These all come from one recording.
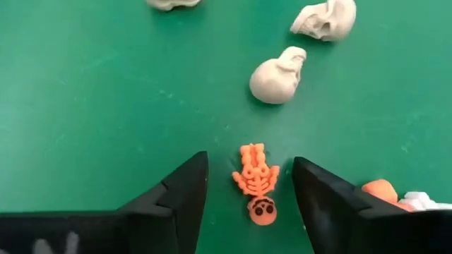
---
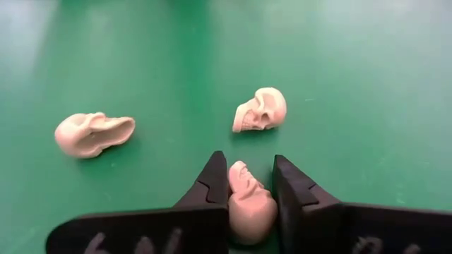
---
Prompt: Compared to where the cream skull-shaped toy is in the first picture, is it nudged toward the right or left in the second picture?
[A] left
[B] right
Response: [A]

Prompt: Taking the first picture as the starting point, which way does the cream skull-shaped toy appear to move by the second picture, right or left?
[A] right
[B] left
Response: [B]

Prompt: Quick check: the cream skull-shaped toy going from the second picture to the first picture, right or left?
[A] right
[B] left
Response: [A]

